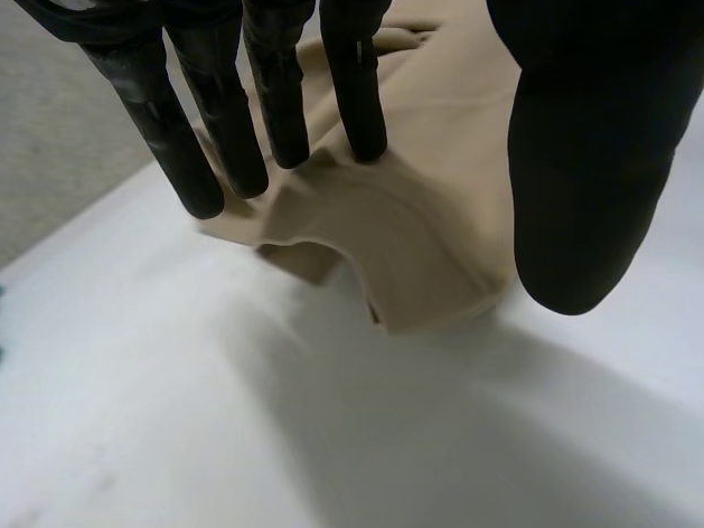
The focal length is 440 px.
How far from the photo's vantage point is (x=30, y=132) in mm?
605

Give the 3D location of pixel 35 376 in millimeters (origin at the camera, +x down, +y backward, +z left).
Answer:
(75, -288, 209)

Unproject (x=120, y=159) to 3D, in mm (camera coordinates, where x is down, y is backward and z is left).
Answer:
(-161, -673, 356)

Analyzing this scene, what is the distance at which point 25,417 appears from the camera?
0.253 metres

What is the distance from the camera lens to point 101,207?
610 mm

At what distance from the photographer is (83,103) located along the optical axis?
2.064 feet

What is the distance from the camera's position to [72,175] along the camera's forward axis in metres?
0.644

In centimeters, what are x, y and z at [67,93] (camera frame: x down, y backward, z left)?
(-24.0, -61.6, 39.9)

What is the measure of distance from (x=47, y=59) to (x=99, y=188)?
179mm

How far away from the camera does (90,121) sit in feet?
2.096

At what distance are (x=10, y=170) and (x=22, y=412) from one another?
49.2cm

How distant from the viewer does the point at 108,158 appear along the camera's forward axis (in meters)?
0.664

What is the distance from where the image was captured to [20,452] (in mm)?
227

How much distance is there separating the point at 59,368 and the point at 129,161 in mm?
485

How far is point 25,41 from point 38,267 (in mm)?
310

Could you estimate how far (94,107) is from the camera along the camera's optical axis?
0.638m

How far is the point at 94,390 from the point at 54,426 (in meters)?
0.025

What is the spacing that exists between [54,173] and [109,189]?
7.2 cm
